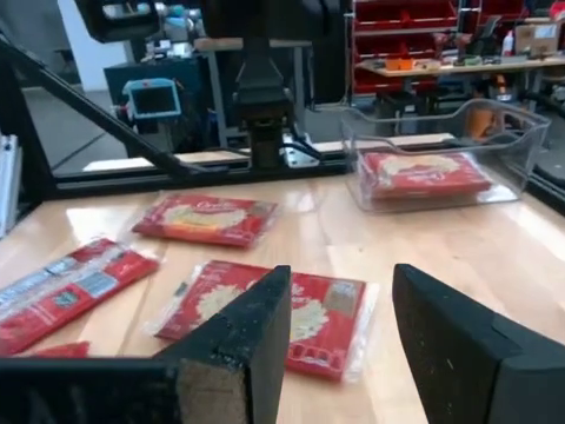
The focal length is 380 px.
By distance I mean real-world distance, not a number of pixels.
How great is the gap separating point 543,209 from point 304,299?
1.164 ft

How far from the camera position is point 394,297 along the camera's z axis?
0.10 metres

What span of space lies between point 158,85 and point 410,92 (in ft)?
6.45

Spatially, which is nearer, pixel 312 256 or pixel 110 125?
pixel 312 256

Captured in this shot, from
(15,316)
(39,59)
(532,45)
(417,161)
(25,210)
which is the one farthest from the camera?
(532,45)

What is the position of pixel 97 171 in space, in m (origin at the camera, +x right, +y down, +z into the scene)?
(-0.316, -0.070, 0.667)

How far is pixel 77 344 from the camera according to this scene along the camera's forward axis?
31.6 cm

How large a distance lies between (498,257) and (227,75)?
2.65 meters

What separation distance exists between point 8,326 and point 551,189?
62.4 cm

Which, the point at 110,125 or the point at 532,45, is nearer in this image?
the point at 110,125

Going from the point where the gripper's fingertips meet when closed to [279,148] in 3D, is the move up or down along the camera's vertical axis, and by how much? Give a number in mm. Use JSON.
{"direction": "up", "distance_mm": 121}

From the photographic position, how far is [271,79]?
55.2 cm

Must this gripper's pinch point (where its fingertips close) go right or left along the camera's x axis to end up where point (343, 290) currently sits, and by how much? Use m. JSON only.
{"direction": "right", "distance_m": 0.039}

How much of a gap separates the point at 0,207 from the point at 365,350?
522mm

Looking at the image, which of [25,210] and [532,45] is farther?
[532,45]

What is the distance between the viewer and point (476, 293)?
341 millimetres

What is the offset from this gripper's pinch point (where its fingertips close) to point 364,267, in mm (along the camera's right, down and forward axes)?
(69, 39, 285)

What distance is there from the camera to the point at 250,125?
588mm

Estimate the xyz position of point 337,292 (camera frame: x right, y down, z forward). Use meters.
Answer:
(0.050, 0.073, 0.340)

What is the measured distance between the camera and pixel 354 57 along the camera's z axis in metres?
3.48

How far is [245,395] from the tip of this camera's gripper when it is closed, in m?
0.06

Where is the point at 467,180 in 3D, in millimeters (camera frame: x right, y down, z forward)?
(242, -41, 481)

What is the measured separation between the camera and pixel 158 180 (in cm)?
61.5

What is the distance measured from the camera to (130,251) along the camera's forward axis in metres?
0.43

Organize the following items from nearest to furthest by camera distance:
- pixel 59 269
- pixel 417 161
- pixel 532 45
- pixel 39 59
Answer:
1. pixel 59 269
2. pixel 417 161
3. pixel 39 59
4. pixel 532 45

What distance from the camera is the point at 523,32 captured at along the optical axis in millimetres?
2956

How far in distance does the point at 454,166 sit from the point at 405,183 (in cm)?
6.6
